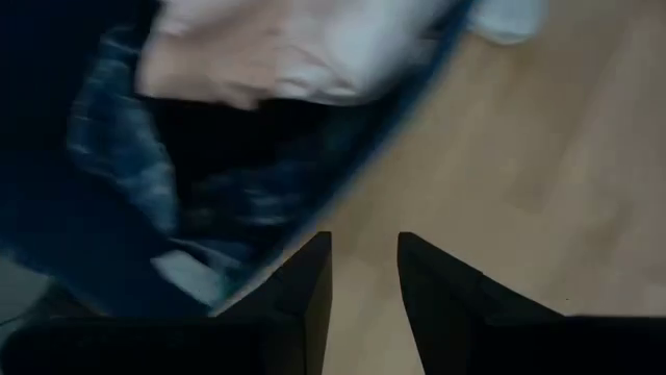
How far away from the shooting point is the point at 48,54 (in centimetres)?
27.7

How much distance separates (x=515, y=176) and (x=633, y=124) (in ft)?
0.509

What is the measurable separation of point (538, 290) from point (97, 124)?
0.486 m

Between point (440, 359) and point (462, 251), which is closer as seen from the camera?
point (440, 359)

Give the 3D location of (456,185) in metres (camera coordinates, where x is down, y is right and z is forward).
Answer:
(-0.006, 0.147, 0.411)

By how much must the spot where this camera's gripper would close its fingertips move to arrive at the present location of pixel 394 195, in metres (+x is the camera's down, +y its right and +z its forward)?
(-0.014, 0.063, 0.307)

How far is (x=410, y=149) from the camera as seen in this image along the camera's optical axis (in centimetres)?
42.4

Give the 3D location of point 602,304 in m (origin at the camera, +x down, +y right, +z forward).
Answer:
(0.128, 0.300, 0.375)

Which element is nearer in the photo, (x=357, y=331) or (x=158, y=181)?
(x=158, y=181)

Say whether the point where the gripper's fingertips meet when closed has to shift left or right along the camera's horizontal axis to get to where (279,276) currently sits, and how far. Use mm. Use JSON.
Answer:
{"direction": "left", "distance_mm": 22}

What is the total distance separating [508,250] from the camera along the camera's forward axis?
394 millimetres

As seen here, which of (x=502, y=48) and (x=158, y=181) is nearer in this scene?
(x=158, y=181)

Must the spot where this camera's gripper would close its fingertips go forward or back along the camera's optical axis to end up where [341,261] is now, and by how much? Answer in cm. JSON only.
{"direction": "forward", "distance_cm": 30.0}

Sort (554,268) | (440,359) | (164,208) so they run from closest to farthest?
(440,359) → (164,208) → (554,268)

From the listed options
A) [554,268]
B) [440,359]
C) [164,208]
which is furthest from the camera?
[554,268]

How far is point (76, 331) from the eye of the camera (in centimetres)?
3.5

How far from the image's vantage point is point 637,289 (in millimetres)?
374

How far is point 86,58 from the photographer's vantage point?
0.985 feet

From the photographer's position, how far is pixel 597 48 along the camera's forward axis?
42.2cm

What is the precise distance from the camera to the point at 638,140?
399 millimetres

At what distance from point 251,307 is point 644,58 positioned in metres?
0.563

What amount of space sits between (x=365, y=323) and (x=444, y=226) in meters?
0.148

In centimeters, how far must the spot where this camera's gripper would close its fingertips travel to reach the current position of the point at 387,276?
30.8

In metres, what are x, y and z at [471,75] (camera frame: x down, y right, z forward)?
(-0.148, 0.175, 0.431)

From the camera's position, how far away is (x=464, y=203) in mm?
407

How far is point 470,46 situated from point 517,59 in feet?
0.201
